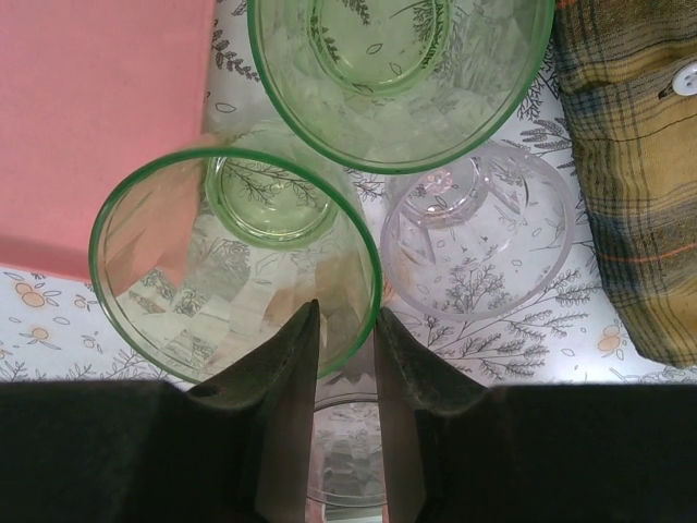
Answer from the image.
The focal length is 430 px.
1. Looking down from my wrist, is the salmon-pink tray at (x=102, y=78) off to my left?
yes
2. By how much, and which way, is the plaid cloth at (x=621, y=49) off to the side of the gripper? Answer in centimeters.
Close to 9.6 centimeters to the right.
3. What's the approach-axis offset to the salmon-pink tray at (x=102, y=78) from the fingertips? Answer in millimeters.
About 86 millimeters.
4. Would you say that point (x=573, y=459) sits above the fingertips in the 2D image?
No.
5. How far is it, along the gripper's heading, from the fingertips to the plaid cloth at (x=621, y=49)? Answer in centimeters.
The plaid cloth at (x=621, y=49) is 7.1 centimeters ahead.
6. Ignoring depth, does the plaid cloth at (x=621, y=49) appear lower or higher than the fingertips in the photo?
In the photo, the plaid cloth at (x=621, y=49) appears higher than the fingertips.
